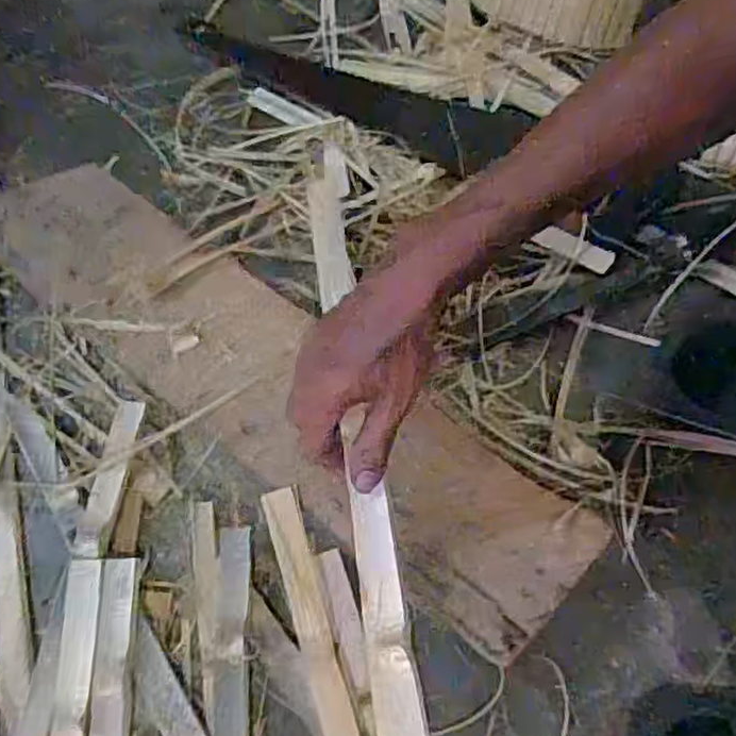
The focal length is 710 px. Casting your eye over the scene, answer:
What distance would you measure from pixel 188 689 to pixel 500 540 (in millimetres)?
225

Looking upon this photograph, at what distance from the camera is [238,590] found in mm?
487

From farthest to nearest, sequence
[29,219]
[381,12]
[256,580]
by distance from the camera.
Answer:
[381,12], [29,219], [256,580]

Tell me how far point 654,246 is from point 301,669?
437mm

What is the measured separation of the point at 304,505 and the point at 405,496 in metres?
0.069

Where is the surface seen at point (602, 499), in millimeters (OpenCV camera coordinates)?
(169, 95, 515)

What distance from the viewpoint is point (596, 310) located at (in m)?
0.590

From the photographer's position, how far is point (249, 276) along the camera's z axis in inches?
22.40

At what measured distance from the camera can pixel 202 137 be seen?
2.252 ft

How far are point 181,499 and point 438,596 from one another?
0.681ft

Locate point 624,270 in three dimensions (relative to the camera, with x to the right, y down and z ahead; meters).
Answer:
(0.217, -0.082, 0.600)

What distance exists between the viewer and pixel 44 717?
1.457ft

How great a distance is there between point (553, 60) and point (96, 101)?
1.563 ft

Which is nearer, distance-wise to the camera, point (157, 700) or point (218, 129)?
point (157, 700)

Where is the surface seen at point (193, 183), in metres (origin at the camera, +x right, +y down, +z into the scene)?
(-0.166, -0.175, 0.664)

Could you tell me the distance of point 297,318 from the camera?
554mm

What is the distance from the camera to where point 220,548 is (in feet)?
1.649

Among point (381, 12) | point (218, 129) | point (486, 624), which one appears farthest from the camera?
point (381, 12)

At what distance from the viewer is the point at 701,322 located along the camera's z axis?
58.0 centimetres

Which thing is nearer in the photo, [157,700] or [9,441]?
[157,700]

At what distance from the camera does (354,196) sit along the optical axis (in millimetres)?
617

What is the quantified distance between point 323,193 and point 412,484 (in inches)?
11.33

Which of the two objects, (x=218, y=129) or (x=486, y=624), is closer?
(x=486, y=624)
